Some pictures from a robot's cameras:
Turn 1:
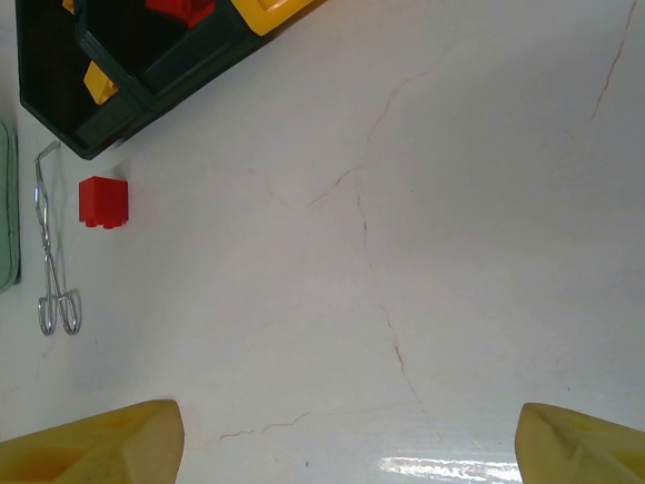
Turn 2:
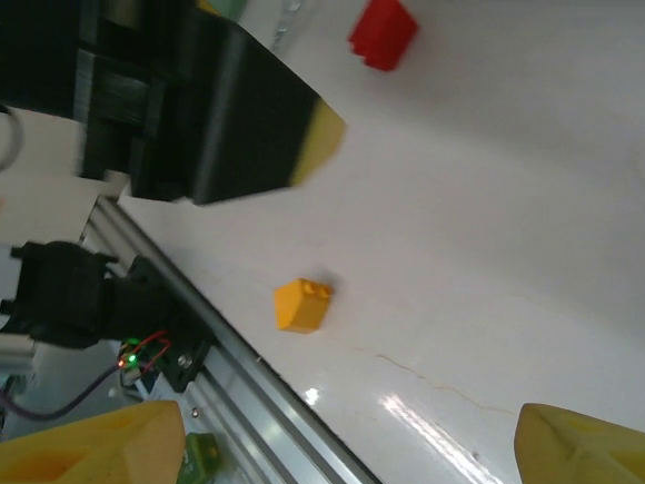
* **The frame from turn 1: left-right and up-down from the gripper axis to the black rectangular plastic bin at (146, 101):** 6.1 inches to the left, 1.4 inches up
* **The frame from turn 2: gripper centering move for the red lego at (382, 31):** 1.0 inches to the right, 3.3 inches up
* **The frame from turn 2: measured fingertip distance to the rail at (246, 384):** 12.0 inches
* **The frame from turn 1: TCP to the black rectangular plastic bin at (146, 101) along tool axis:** 11.2 inches
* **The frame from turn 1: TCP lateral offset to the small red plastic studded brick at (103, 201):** 8.8 inches to the left
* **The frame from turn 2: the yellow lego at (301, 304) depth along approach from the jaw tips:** 7.9 inches
